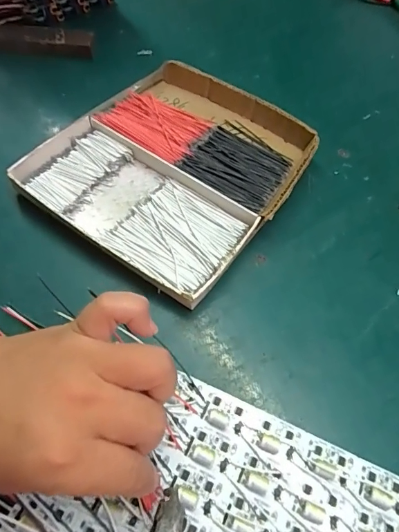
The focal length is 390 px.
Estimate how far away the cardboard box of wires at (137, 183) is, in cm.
34.5
